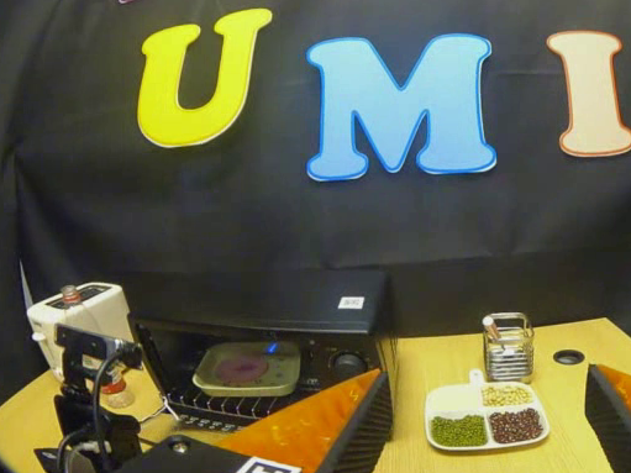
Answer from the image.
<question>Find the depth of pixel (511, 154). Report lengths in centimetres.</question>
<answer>63.7 centimetres</answer>
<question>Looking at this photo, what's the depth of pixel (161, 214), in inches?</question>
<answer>33.4 inches</answer>
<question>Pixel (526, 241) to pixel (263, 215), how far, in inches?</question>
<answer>20.0 inches</answer>
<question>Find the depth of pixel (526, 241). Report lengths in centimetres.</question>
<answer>65.5 centimetres</answer>
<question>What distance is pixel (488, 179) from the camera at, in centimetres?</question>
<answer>65.6 centimetres</answer>
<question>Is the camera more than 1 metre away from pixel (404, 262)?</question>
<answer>nope</answer>
